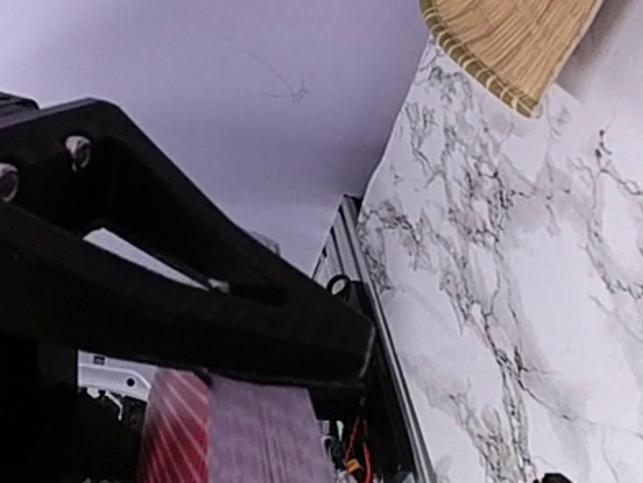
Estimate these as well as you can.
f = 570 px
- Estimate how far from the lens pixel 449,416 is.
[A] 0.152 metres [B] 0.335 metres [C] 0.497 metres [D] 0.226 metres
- [B] 0.335 metres
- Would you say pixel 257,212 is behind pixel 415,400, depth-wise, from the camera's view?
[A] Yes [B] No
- [A] Yes
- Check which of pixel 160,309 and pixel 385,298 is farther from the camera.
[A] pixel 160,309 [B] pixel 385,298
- [B] pixel 385,298
